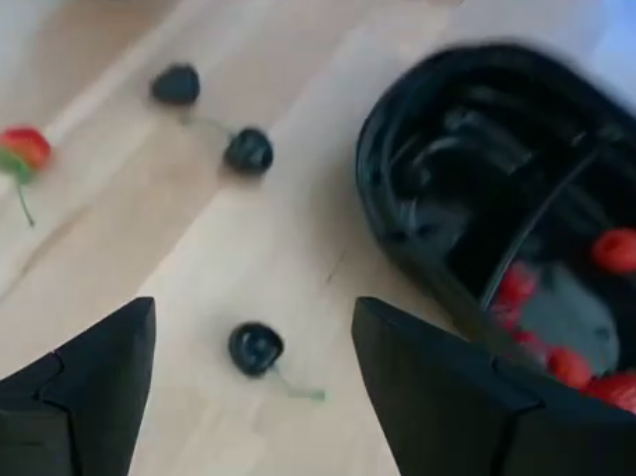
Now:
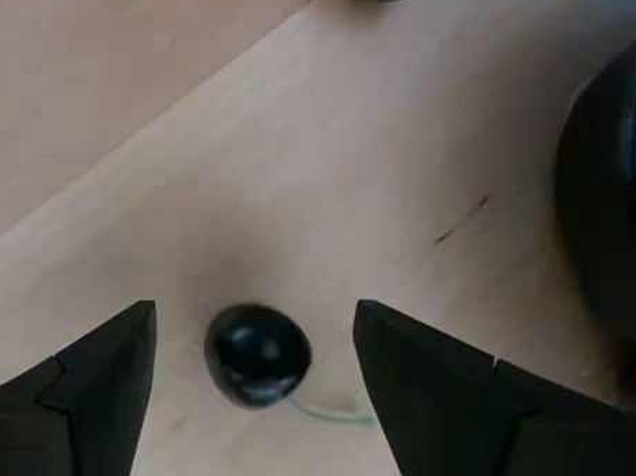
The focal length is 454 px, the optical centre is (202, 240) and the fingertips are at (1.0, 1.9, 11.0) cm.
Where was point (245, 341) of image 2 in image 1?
[242, 338]
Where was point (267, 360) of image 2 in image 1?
[259, 349]
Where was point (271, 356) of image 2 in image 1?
[261, 347]
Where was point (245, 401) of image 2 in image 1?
[250, 373]
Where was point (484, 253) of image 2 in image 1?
[352, 282]
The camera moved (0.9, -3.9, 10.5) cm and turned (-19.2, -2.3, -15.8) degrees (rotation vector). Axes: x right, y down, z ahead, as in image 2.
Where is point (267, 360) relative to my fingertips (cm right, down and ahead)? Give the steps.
In image 1: (259, 349)
Lens distortion: small
With the camera's turn undone = (259, 349) rotated by (19.2, 2.3, 15.8) degrees = (265, 210)
Parallax in y = 210 − 360 = -150 px
Pixels from centre = 210 − 240 = -30 px
Depth = (focal length × move down − pixels from centre × move ahead) ÷ parallax = (454 × (-3.9) − (-30) × 10.5) ÷ (-150) = (-1770.6 − (-315)) ÷ (-150) = -1455.6 ÷ (-150) = 9.7 cm
Right of the camera = (x − centre x) × depth ÷ focal length = (267 − 202) × 9.7 ÷ 454 = 1.4 cm
Down from the camera = (y − centre y) × depth ÷ focal length = (360 − 240) × 9.7 ÷ 454 = 2.6 cm
From the fingertips = (right, down, depth) − fingertips = (1.4, 2.6, 9.7) − (1.0, 1.9, 11.0) = (0.4, 0.7, -1.3) cm
If I closed now, would that point be between the fingertips? yes
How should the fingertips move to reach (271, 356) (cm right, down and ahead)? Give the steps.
In image 1: (261, 347)
Lens distortion: small
With the camera's turn undone = (261, 347) rotated by (19.2, 2.3, 15.8) degrees = (268, 209)
Parallax in y = 209 − 356 = -147 px
Pixels from centre = 209 − 240 = -31 px
Depth = (focal length × move down − pixels from centre × move ahead) ÷ parallax = (454 × (-3.9) − (-31) × 10.5) ÷ (-147) = (-1770.6 − (-325.5)) ÷ (-147) = -1445.1 ÷ (-147) = 9.8 cm
Right of the camera = (x − centre x) × depth ÷ focal length = (271 − 202) × 9.8 ÷ 454 = 1.5 cm
Down from the camera = (y − centre y) × depth ÷ focal length = (356 − 240) × 9.8 ÷ 454 = 2.5 cm
From the fingertips = (right, down, depth) − fingertips = (1.5, 2.5, 9.8) − (1.0, 1.9, 11.0) = (0.5, 0.6, -1.2) cm
If I closed now, would that point be between the fingertips? yes
